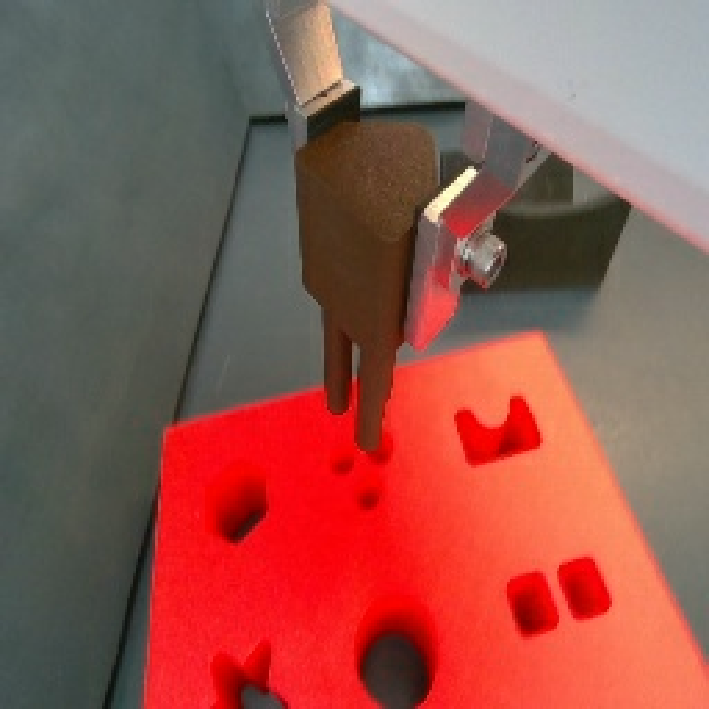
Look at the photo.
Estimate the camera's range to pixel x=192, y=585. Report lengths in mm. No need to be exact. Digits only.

204

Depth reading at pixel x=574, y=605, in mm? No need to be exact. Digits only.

211

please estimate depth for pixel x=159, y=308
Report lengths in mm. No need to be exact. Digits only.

324

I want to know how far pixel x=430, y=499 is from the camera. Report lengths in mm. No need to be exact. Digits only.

217

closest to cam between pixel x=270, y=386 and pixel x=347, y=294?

pixel x=347, y=294

